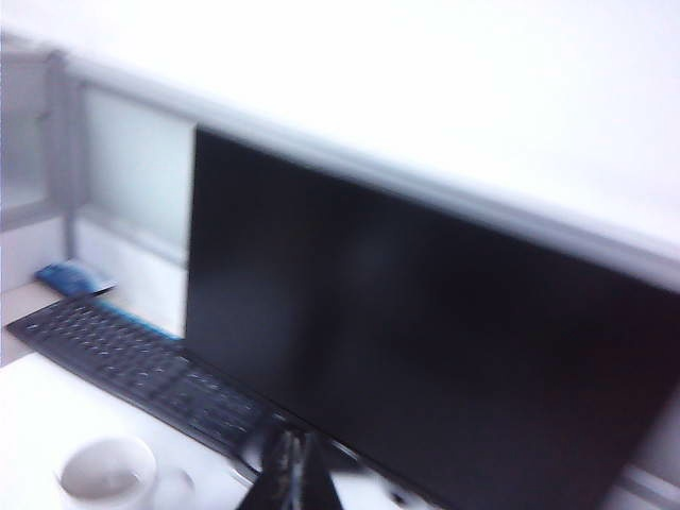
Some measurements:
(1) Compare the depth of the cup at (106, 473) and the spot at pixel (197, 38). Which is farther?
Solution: the spot at pixel (197, 38)
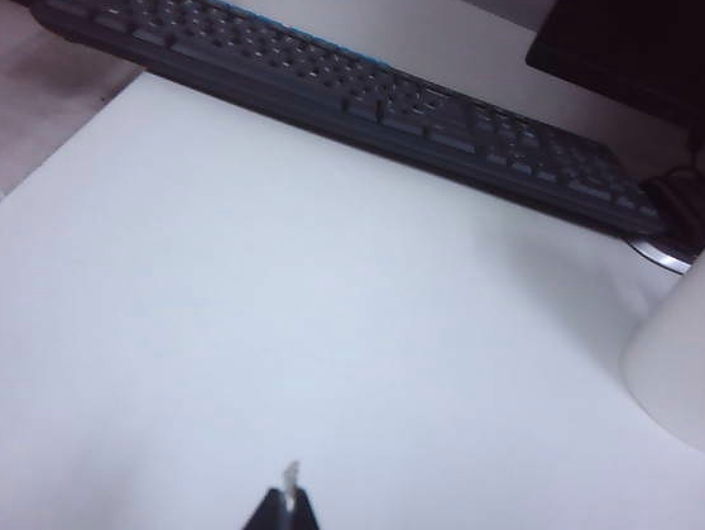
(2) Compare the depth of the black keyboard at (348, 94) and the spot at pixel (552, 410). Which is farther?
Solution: the black keyboard at (348, 94)
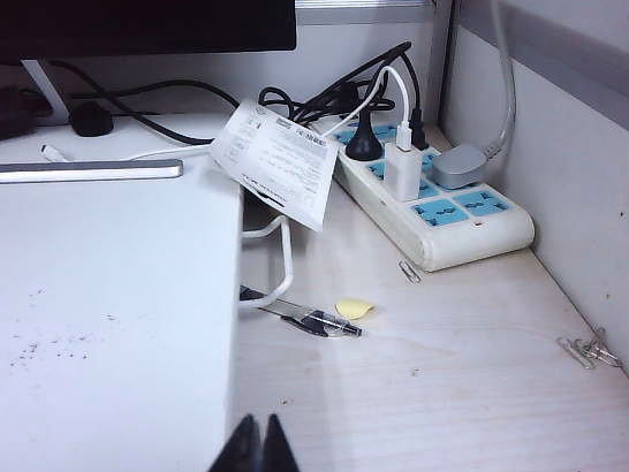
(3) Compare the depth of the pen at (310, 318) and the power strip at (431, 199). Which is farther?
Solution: the power strip
